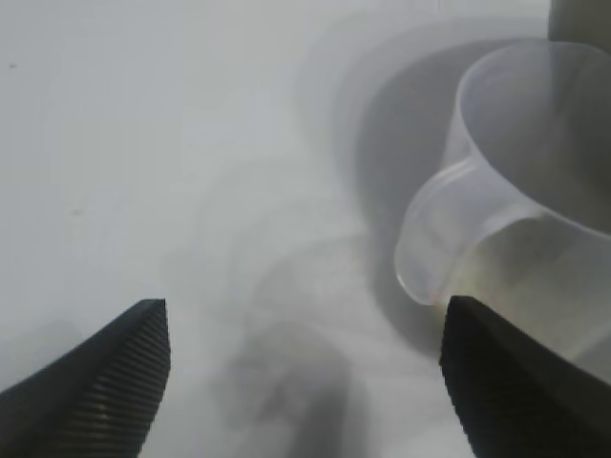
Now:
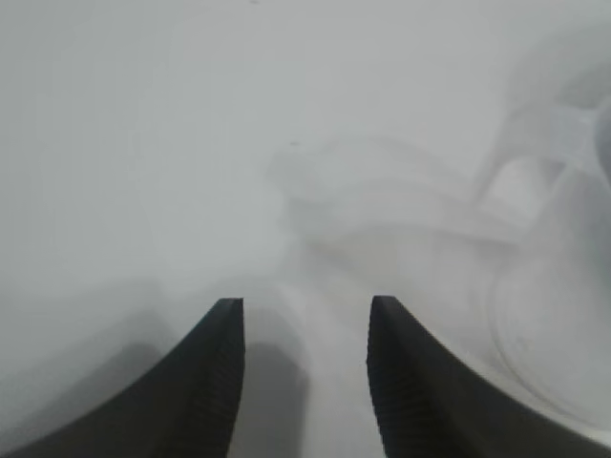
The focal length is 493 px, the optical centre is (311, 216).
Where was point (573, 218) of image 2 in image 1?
[362, 205]
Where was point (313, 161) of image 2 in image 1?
[89, 229]
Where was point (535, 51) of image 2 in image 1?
[296, 51]
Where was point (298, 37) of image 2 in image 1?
[47, 97]
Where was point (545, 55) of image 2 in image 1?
[307, 53]
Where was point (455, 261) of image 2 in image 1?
[261, 287]
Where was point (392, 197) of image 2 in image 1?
[184, 240]
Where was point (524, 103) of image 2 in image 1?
[296, 105]
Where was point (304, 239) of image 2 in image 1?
[93, 321]
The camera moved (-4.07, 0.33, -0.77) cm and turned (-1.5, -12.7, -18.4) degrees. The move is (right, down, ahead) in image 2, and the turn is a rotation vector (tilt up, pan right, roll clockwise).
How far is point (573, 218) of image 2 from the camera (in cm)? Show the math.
Match in image 1: (362, 205)
Lens distortion: small
Corrected for the turn = (362, 205) rotated by (1.5, 12.7, 18.4) degrees = (478, 227)
Shift in x = 478 − 573 = -95 px
Pixels from centre = 478 − 311 = 167 px
Depth = (focal length × move right − pixels from centre × move ahead) / shift = (493 × (-4.07) − 167 × (-0.77)) / (-95) = (-2006.51 − (-128.59)) / (-95) = -1877.92 / (-95) = 19.8 cm
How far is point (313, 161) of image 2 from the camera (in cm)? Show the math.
Match in image 1: (89, 229)
Lens distortion: small
Corrected for the turn = (89, 229) rotated by (1.5, 12.7, 18.4) degrees = (217, 167)
Shift in x = 217 − 313 = -96 px
Pixels from centre = 217 − 311 = -94 px
Depth = (focal length × move right − pixels from centre × move ahead) / shift = (493 × (-4.07) − (-94) × (-0.77)) / (-96) = (-2006.51 − 72.38) / (-96) = -2078.89 / (-96) = 21.7 cm
